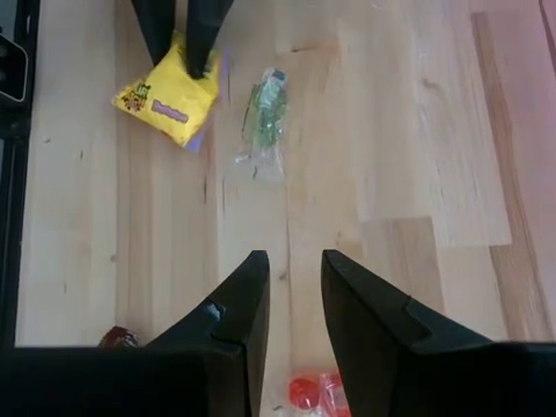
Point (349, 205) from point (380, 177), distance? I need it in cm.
2.7 centimetres
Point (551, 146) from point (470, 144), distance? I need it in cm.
4.7 centimetres
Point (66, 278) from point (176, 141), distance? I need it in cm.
11.9 centimetres
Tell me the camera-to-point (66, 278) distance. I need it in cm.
25.1 centimetres
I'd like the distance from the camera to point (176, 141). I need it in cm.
24.9 centimetres
